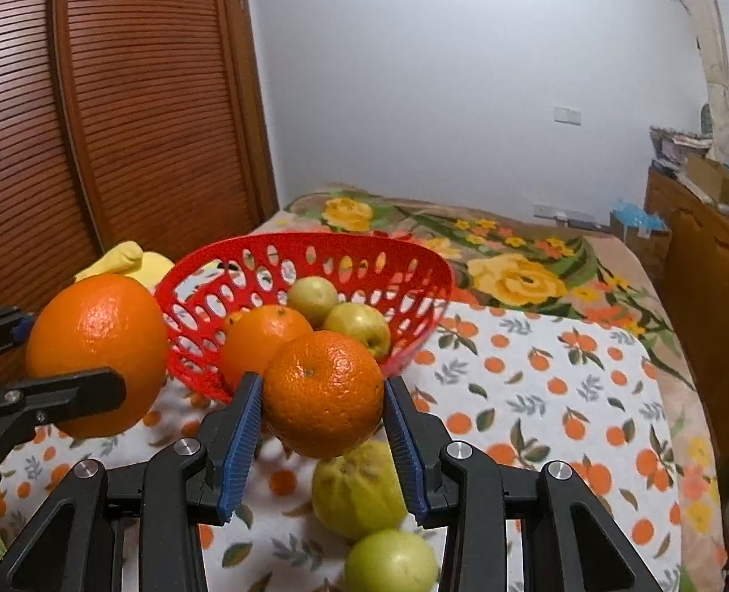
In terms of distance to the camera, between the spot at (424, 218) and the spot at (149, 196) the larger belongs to the spot at (424, 218).
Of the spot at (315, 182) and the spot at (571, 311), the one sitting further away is the spot at (315, 182).
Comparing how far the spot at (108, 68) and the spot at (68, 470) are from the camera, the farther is the spot at (108, 68).
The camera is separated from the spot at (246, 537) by 182 mm.
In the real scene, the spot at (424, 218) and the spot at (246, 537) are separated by 1271 mm, point to point.
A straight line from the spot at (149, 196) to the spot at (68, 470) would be 908 mm long.
